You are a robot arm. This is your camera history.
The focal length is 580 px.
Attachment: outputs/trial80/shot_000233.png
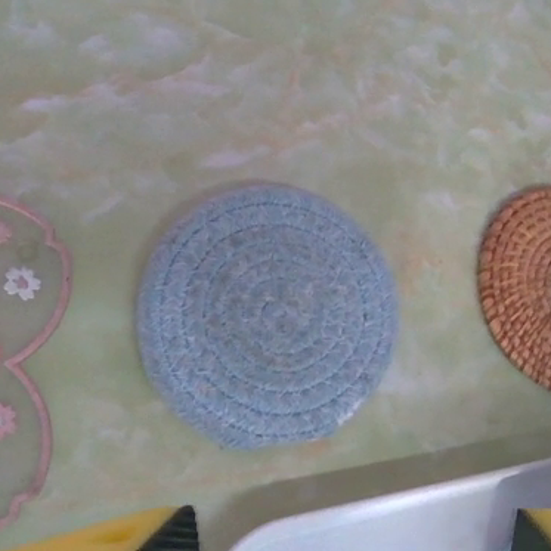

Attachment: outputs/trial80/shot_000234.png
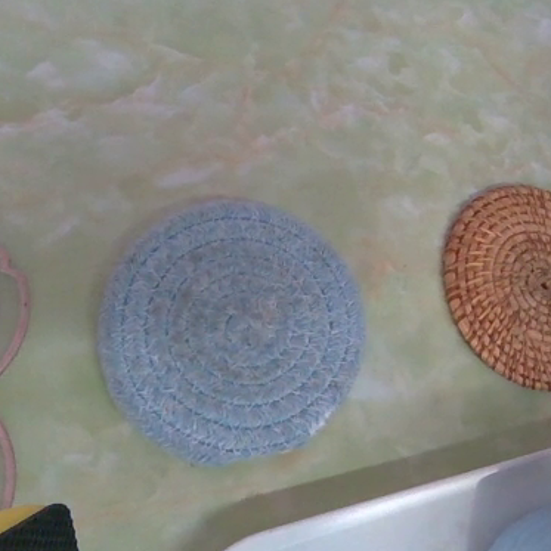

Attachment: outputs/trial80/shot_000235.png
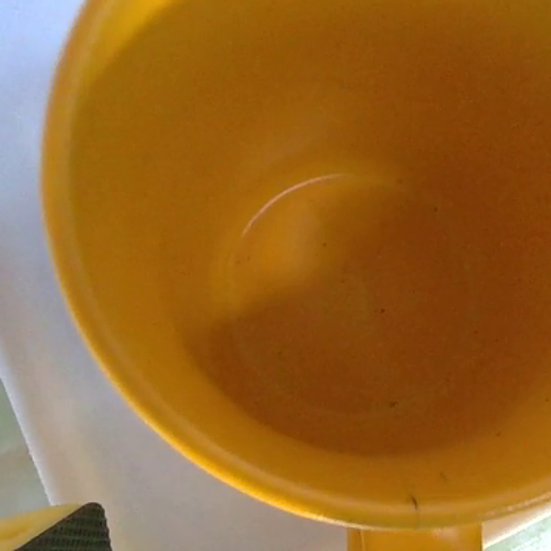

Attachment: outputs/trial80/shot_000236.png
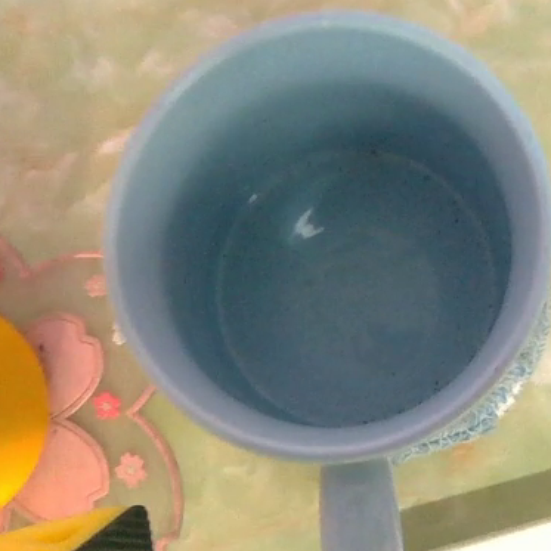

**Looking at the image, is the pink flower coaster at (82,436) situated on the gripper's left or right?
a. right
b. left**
b.

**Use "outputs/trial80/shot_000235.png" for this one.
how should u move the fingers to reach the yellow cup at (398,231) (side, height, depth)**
1 cm to the right, then 2 cm up, then 7 cm forward

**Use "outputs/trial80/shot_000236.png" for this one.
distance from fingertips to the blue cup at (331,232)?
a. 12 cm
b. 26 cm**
a.

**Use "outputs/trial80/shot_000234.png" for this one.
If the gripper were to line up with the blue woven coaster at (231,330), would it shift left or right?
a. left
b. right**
a.

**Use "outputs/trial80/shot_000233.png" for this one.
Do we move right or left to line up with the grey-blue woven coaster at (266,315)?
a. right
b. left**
b.

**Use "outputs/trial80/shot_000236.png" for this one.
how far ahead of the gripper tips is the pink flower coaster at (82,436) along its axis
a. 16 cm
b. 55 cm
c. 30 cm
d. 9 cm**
d.

